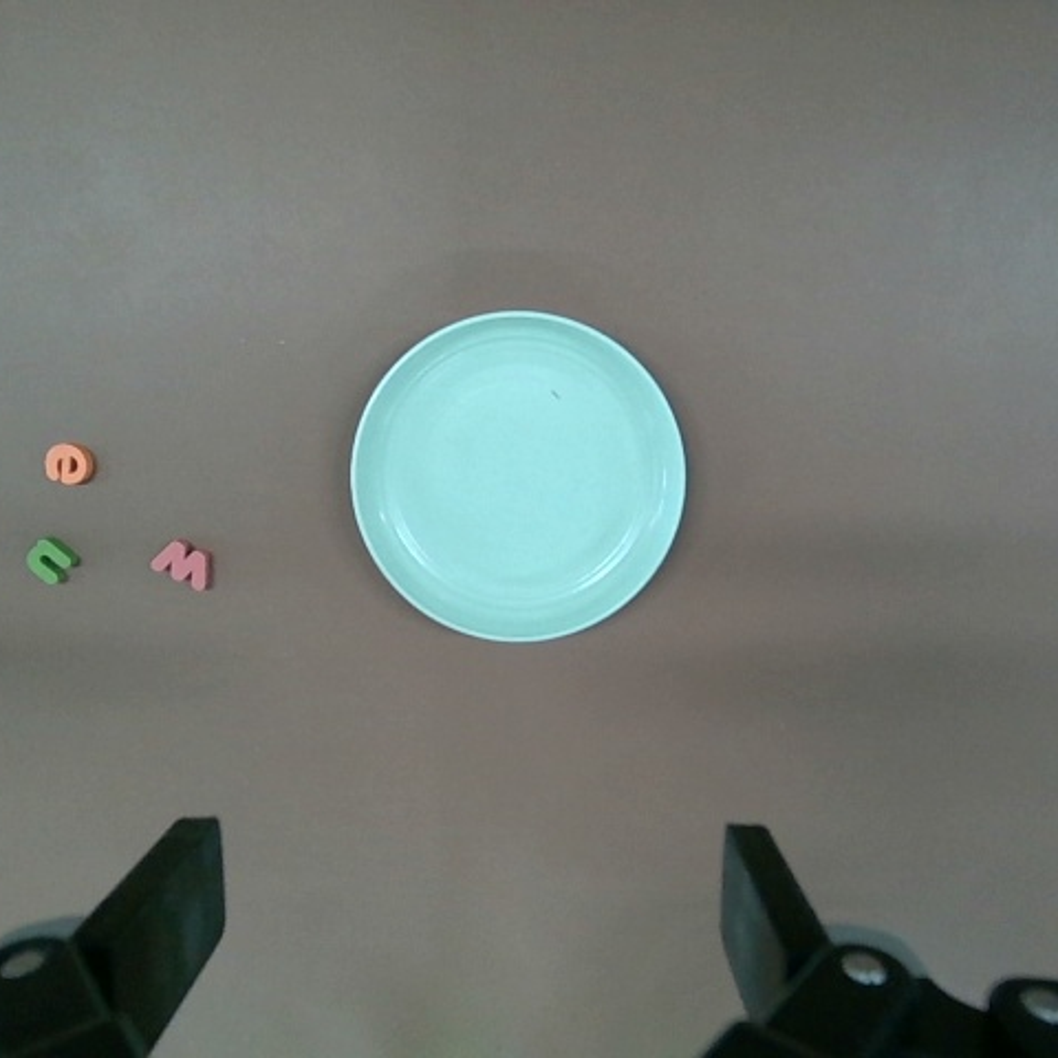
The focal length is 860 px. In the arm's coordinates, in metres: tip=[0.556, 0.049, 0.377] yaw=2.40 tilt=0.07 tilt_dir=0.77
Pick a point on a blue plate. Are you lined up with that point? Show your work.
Blue plate: at (519, 474)
Where the gripper would land: (515, 517)
Error right in the picture ≈ 0.003 m
Error up in the picture ≈ 0.027 m
Picture right, in the arm's axes = (cos(yaw), sin(yaw)) = (cos(2.40), sin(2.40)) = (-0.737, 0.675)
Picture up, in the arm's axes = (-sin(yaw), cos(yaw)) = (-0.675, -0.737)
Move = error right * picture right + error up * picture up = 0.003 * (-0.737, 0.675) + 0.027 * (-0.675, -0.737) = (-0.020, -0.018) m
New position = tip + move = (0.556, 0.049) + (-0.020, -0.018) = (0.536, 0.031) m
Length of the move = sqrt((-0.020)^2 + (-0.018)^2) = 0.027 m
Lined up (within 0.02 m)? 0.027 >= 0.02, so no
